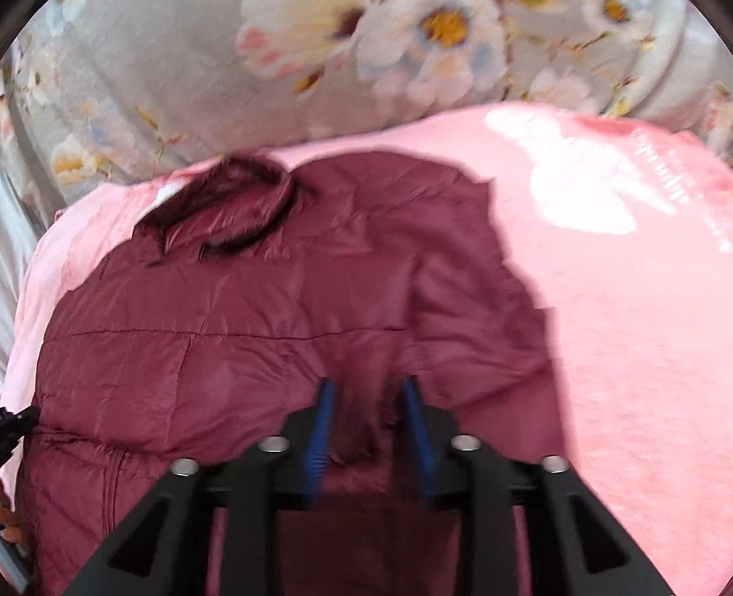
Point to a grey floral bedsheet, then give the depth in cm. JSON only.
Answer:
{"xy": [269, 85], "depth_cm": 31.7}

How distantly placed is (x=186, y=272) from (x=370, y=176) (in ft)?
0.526

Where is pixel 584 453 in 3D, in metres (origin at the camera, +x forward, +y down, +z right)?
(0.093, 0.068, 0.097)

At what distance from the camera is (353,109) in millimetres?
371

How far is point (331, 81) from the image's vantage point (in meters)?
0.322

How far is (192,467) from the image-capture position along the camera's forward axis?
6.0cm

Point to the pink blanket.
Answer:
(632, 351)

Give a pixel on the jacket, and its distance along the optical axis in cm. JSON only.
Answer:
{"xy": [221, 337], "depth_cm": 15.0}

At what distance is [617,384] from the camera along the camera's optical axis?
0.354ft

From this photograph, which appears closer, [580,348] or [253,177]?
[580,348]

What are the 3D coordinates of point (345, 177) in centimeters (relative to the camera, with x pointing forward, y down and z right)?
(24.1, -10.3, -1.8)

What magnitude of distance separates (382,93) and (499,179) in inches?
9.04

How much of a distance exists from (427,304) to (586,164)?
302 mm

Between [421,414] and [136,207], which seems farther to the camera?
[136,207]

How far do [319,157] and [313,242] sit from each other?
5.00 inches

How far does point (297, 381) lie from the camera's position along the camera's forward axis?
0.130 metres

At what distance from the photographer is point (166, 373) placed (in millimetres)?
135

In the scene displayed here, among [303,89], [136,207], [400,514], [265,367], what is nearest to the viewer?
[400,514]

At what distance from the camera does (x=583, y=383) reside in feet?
0.377

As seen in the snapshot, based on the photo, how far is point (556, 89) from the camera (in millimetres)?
313
